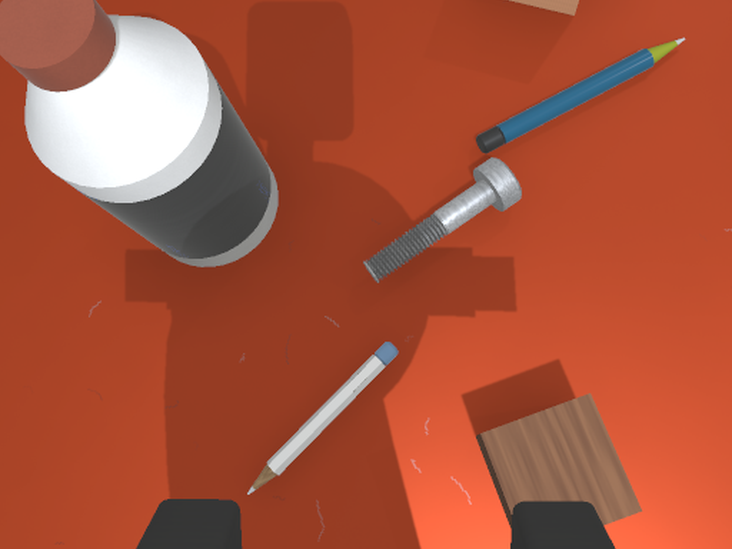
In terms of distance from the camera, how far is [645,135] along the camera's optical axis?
0.321 m

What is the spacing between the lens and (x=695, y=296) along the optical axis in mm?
301

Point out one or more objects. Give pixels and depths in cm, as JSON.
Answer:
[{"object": "bottle", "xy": [136, 122], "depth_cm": 21.7}, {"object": "bolt", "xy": [451, 216], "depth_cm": 30.4}, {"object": "pencil", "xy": [326, 413], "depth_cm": 29.9}, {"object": "cube", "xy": [559, 461], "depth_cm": 25.1}, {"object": "pen", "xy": [572, 96], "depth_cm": 31.9}]

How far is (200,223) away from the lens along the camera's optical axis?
0.906 feet

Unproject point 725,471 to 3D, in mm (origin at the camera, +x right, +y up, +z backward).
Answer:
(145, -79, -284)

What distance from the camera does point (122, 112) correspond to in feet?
0.700

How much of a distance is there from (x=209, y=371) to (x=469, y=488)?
0.407ft

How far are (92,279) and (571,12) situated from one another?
26.4 centimetres

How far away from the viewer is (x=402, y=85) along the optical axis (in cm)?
34.1

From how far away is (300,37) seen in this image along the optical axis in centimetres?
35.3

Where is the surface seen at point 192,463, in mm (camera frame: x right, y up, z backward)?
(-75, -82, -307)

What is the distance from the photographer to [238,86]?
350 mm

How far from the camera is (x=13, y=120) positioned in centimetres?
35.9
